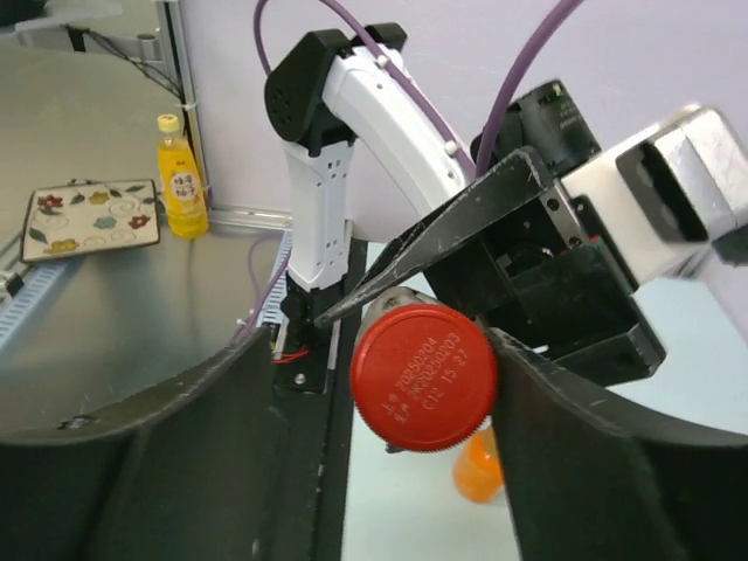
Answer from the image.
From the look of it, the red cap located at (424, 367) is 11.6 cm from the camera.
Lining my fingers up with the red cap located at (424, 367) takes a sideways move of 1.3 cm right.
